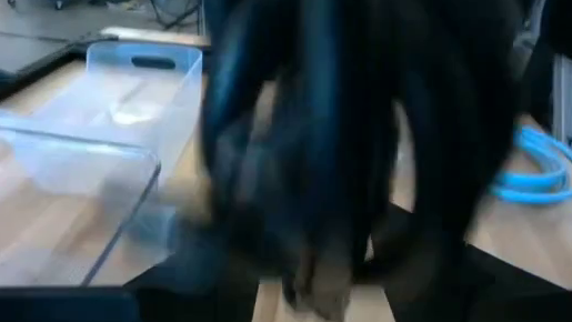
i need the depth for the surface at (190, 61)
423 millimetres.
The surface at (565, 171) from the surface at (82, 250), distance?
451 millimetres.
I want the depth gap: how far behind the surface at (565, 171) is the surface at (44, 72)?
158 millimetres.
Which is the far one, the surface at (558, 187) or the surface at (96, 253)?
The surface at (558, 187).
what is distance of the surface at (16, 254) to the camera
280 millimetres.
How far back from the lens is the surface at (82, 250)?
288 millimetres.
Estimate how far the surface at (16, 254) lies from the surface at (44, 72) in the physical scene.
338 millimetres.
